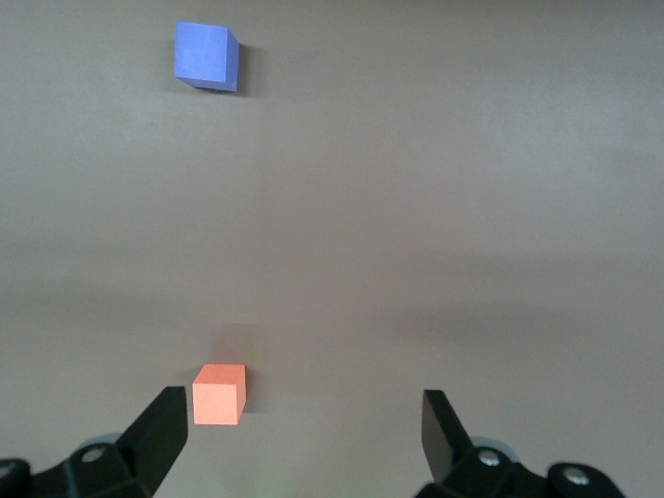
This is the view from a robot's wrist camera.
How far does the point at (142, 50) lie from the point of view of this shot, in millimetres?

It's about 511 mm away.

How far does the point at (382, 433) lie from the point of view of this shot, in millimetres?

It's about 633 mm away.

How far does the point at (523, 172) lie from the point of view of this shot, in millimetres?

It's about 553 mm away.

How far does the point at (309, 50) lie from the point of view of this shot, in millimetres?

It's about 516 mm away.

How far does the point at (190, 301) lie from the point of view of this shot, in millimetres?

It's about 582 mm away.

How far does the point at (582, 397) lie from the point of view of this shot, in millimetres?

It's about 627 mm away.

